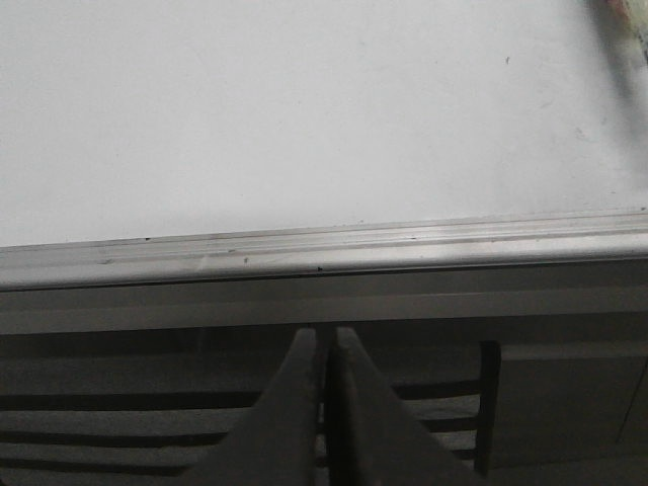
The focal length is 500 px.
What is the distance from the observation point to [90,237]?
0.828 feet

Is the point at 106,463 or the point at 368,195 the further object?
the point at 106,463

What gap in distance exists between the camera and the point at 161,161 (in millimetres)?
247

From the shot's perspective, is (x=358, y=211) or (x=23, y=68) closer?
(x=358, y=211)

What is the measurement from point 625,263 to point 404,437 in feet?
0.601

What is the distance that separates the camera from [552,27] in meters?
0.221

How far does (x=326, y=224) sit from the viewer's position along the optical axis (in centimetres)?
23.5

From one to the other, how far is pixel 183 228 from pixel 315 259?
0.068m

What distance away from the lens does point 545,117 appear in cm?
22.1

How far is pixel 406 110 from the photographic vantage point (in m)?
0.230

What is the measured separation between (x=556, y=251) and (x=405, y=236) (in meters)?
0.064

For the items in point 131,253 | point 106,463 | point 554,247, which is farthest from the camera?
point 106,463

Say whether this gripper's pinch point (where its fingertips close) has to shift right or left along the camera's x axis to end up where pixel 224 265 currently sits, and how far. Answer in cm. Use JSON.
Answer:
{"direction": "left", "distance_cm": 4.7}

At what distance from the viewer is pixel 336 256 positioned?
0.231 m

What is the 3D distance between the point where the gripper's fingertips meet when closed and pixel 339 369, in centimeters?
2.5

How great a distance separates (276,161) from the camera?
23.9 cm

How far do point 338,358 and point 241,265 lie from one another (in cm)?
14.6

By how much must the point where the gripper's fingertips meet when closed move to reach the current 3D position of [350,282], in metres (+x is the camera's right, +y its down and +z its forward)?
(0.013, -0.005, 0.115)

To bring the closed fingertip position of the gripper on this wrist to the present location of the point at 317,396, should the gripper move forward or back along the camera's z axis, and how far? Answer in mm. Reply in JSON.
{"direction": "back", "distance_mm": 30}

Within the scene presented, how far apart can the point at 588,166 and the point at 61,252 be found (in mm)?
254

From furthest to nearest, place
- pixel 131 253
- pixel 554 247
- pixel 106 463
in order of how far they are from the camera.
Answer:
pixel 106 463 > pixel 131 253 > pixel 554 247

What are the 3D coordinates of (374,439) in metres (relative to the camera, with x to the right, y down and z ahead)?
(0.007, 0.031, 0.071)

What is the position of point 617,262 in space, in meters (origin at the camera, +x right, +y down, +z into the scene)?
(0.124, 0.017, 0.213)

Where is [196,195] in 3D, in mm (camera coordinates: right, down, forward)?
(-63, -13, 245)

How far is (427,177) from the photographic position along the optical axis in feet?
0.750

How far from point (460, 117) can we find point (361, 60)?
0.053 metres

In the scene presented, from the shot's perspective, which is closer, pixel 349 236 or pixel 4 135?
pixel 349 236
